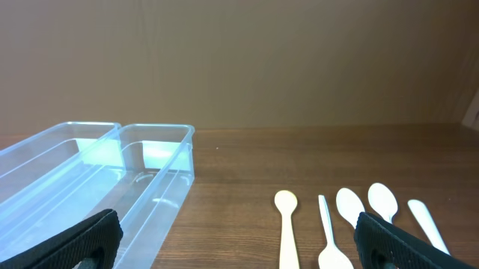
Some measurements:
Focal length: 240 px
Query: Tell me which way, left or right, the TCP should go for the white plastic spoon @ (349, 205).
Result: right
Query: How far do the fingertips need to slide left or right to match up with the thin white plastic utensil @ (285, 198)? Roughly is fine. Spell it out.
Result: right seven centimetres
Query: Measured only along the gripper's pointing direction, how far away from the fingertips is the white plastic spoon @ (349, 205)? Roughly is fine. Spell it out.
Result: twenty centimetres
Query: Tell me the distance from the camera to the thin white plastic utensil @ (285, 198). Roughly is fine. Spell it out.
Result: thirty-eight centimetres
